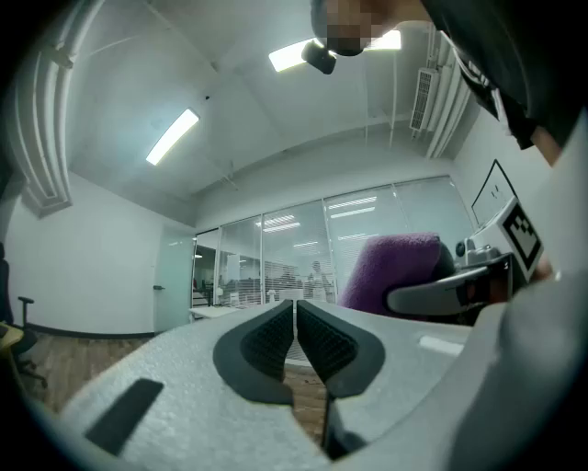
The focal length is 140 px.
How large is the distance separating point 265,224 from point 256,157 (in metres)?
1.29

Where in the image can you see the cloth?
[390,269]

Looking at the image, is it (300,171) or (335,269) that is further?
(300,171)

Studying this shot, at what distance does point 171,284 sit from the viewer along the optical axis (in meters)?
2.14

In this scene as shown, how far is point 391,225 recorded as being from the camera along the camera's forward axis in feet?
5.27

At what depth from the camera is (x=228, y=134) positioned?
5.917 feet

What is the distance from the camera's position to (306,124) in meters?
1.83

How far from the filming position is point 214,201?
290.1cm

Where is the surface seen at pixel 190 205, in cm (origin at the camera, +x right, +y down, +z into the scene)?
(-253.7, -70.4, 289.0)

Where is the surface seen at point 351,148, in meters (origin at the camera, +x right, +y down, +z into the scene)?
(0.967, -1.476, 2.072)

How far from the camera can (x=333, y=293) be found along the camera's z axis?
5.615 feet

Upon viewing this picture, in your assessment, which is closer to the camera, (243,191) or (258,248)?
(258,248)

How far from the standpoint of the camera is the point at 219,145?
1953 mm

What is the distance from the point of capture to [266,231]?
7.405ft

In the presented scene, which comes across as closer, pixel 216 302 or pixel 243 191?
pixel 216 302

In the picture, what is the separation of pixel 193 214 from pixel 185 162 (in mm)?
1323

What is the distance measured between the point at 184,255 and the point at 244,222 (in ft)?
5.41

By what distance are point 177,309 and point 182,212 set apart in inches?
83.35
